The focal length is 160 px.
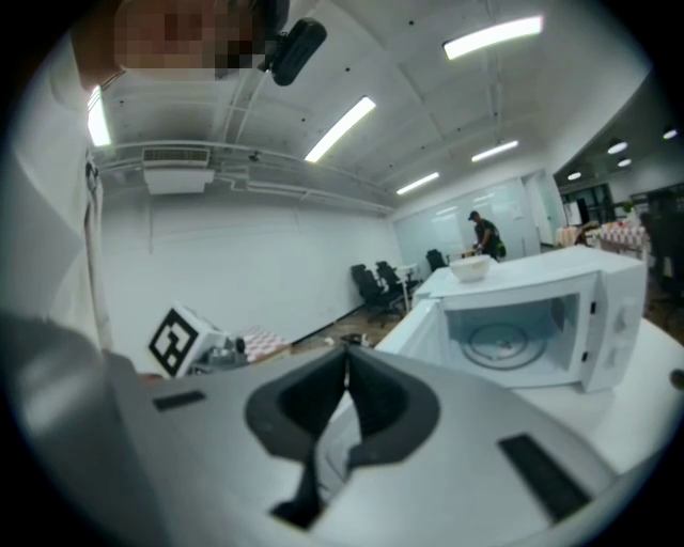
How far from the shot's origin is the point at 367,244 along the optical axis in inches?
184.34

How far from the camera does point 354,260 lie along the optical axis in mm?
4203

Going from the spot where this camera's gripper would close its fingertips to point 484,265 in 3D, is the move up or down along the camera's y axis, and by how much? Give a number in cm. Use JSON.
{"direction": "up", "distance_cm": 6.1}

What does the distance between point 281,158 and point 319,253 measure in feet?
6.933

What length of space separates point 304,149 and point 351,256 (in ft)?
8.938

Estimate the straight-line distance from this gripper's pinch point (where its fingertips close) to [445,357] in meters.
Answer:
0.354

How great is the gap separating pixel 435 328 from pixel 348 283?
3641mm

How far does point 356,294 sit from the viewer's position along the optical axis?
4.036 m

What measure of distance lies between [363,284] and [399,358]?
3166 mm

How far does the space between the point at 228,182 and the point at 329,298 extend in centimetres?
312.3

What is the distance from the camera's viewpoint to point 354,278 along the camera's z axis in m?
3.600

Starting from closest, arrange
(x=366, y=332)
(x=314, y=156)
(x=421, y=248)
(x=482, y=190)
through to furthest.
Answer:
(x=314, y=156) < (x=366, y=332) < (x=482, y=190) < (x=421, y=248)

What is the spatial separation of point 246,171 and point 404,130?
3.407 m

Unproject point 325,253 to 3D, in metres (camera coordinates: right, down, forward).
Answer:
(-0.475, -0.355, 3.627)

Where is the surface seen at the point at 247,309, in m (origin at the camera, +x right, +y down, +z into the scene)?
(-1.617, 0.656, 2.351)

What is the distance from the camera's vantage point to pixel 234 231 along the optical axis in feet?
7.895

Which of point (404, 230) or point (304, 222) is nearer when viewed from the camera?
point (304, 222)

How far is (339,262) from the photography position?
12.630 ft

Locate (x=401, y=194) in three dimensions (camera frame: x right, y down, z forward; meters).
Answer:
(2.008, -2.719, 5.412)

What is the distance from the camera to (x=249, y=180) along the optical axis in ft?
6.935

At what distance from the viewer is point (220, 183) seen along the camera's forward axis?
227.7cm

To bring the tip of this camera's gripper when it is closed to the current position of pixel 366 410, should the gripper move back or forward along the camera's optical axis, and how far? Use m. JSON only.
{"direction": "back", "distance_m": 0.029}

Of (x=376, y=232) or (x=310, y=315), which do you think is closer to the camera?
(x=310, y=315)

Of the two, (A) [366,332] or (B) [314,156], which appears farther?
(A) [366,332]

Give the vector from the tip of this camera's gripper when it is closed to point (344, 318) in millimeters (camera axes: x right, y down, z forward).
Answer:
(-30, 1087, 3485)

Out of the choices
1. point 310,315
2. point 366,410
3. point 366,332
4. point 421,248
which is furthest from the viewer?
point 421,248

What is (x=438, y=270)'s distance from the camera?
2115mm
